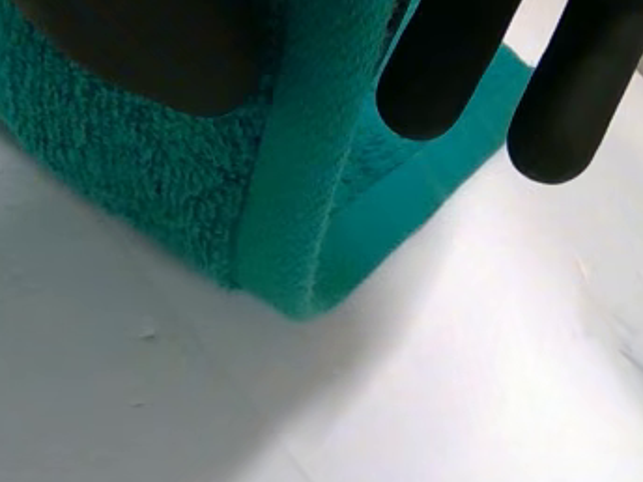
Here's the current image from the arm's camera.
point 582,380 distance from lens (cm)	25.2
point 595,174 vs point 628,436 nearer	point 628,436
distance between point 427,415 and point 595,174 (cm)	22.6
point 96,217 depth from viewpoint (cm)	16.7
